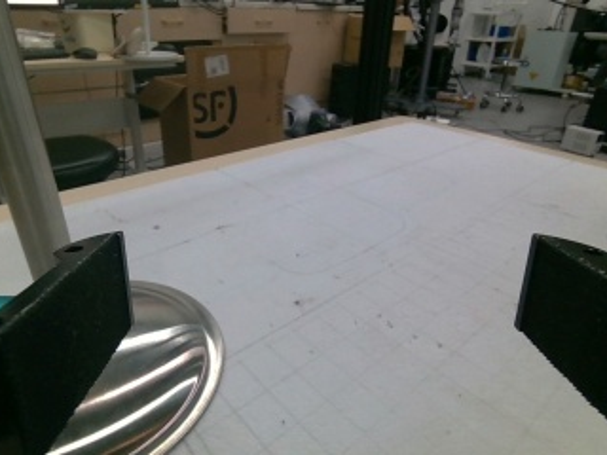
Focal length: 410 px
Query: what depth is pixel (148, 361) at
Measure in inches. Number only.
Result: 8.6
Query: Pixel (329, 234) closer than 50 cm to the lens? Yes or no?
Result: Yes
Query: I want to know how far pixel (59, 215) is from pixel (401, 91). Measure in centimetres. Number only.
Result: 387.1
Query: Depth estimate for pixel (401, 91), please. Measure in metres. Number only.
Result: 3.722
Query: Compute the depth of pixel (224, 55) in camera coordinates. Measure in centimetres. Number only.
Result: 166.2
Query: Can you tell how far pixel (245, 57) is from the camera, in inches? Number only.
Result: 68.4
